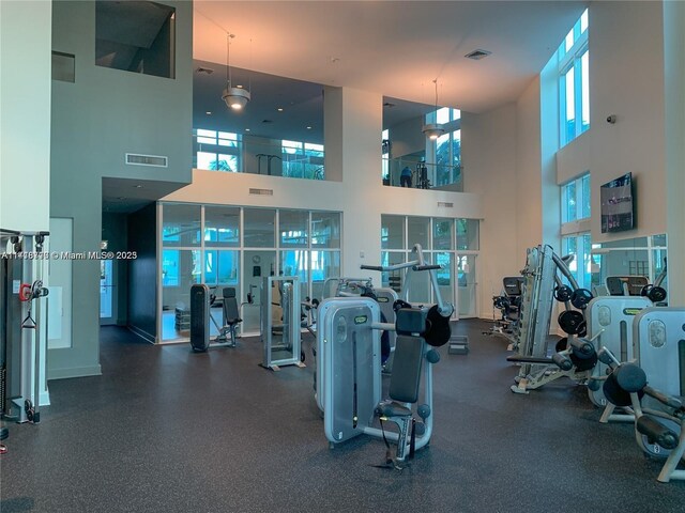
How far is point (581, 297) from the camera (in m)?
5.85
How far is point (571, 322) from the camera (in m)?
5.66
